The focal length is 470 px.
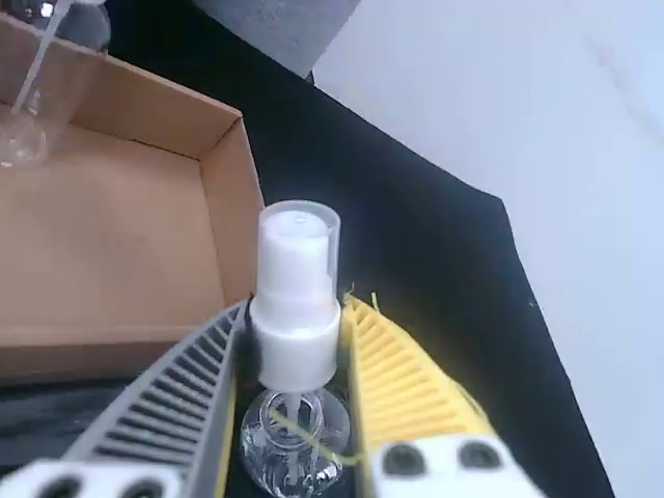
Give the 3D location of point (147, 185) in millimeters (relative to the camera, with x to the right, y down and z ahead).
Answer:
(-113, -38, 305)

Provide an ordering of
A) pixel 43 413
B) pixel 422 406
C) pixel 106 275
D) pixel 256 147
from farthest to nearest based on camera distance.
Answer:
1. pixel 256 147
2. pixel 106 275
3. pixel 43 413
4. pixel 422 406

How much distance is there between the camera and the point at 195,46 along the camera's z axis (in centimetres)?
41.3

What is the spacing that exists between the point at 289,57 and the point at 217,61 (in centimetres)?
10.0

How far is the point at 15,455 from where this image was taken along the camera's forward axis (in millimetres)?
189

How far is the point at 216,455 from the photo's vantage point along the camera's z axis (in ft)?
0.287

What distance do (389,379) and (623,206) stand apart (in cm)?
66.2

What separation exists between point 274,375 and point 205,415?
0.033 metres

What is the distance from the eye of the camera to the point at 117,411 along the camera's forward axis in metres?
0.085

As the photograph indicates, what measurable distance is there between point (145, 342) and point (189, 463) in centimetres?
15.4

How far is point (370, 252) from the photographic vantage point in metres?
0.436

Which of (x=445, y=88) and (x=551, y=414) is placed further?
(x=445, y=88)

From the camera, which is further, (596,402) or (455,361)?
(596,402)

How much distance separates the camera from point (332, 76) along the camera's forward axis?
1064 mm

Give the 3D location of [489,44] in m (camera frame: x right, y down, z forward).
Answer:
(0.278, -0.332, 0.786)

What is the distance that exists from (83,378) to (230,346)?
0.148 meters

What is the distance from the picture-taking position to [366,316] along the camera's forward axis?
0.121 metres

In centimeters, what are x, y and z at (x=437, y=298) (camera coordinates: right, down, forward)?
(11.7, 5.5, 47.6)

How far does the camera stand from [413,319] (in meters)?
0.428

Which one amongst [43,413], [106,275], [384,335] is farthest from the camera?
[106,275]

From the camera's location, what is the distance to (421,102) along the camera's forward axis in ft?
2.876

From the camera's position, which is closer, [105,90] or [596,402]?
[105,90]

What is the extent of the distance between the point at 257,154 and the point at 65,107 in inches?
6.90
